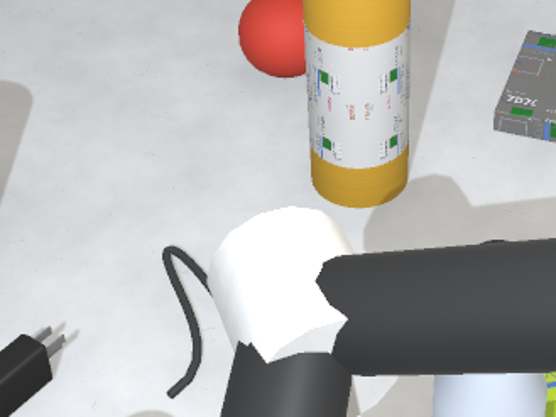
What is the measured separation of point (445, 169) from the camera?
40.86 inches

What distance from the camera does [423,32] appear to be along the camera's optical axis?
117.7cm

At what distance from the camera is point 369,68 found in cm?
92.2

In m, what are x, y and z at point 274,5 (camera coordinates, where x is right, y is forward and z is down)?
(-0.003, 1.092, -0.167)

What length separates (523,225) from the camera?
3.235 feet

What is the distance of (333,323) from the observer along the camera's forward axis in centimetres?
49.9

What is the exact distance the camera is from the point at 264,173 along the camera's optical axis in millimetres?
1047

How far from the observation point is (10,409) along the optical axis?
876 mm

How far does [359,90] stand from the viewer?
934 millimetres

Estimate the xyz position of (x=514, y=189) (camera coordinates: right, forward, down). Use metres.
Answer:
(0.183, 1.016, -0.014)

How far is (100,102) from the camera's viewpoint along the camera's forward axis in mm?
1125

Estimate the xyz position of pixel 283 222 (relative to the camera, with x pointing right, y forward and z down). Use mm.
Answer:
(2, 541, 5)
